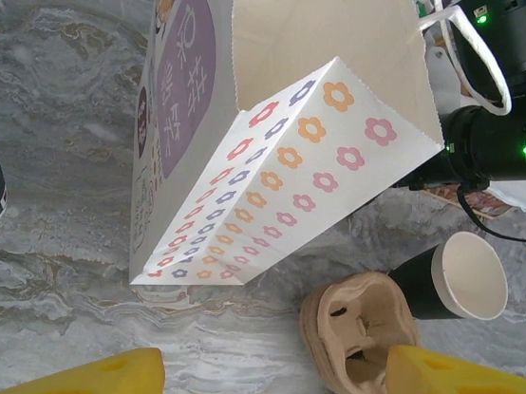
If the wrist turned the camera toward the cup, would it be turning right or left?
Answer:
right
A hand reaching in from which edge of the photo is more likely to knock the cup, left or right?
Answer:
right
